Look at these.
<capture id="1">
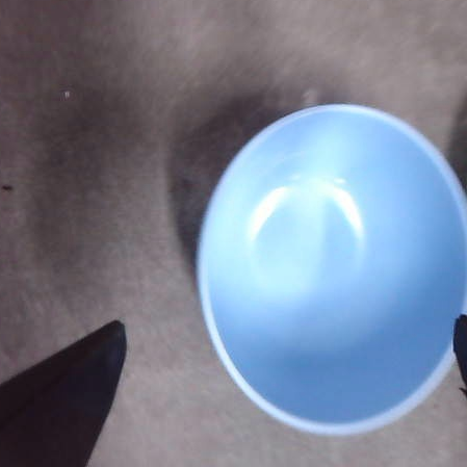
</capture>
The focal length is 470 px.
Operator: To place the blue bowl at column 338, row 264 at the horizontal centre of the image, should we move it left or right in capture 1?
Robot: left
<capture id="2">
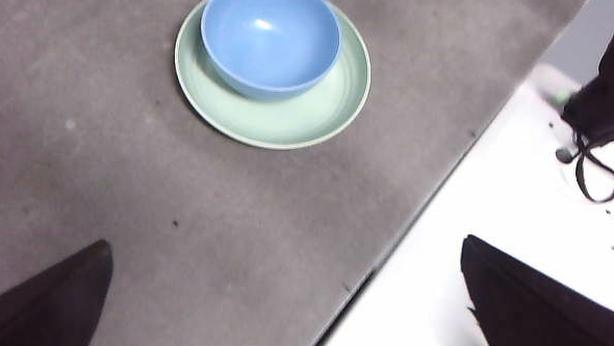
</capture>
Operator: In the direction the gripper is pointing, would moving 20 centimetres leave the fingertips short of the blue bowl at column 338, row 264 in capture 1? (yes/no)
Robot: no
